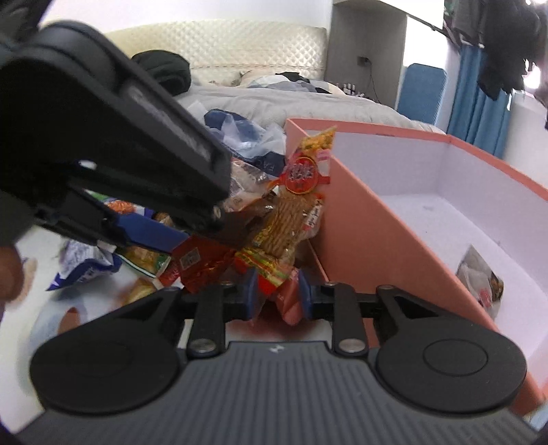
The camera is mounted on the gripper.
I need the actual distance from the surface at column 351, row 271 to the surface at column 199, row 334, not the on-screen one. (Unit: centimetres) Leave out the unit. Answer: 11.6
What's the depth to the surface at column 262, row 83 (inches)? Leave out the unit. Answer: 43.1
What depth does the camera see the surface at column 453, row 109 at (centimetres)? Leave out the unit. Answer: 174.0
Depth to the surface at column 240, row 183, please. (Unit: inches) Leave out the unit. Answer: 9.8
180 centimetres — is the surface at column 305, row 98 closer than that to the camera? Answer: yes
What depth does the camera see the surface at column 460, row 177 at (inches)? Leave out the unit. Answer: 13.7
